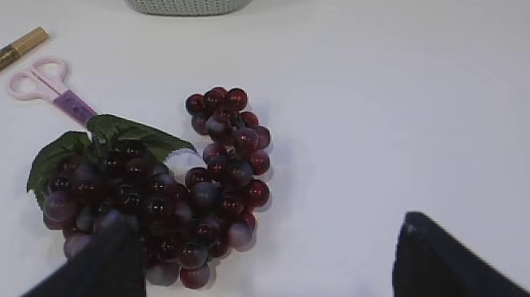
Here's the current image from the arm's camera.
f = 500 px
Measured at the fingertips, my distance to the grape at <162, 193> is 20.2 centimetres.
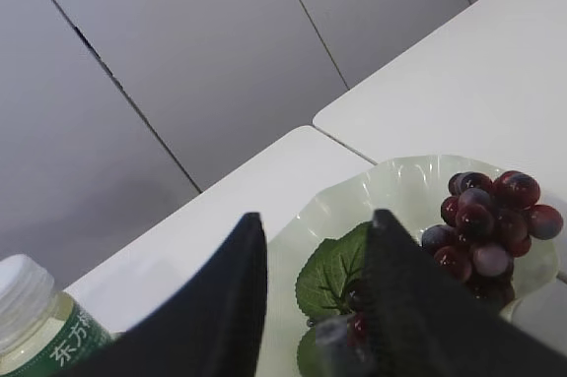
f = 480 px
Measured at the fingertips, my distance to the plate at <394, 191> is 30.0 centimetres.
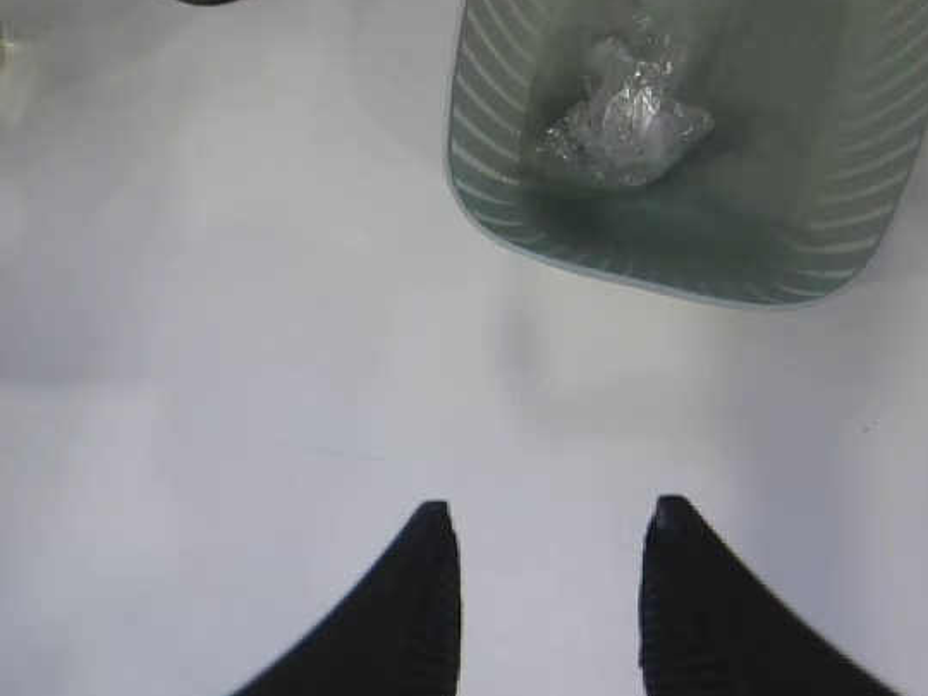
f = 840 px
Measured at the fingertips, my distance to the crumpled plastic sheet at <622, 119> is 23.8 centimetres.
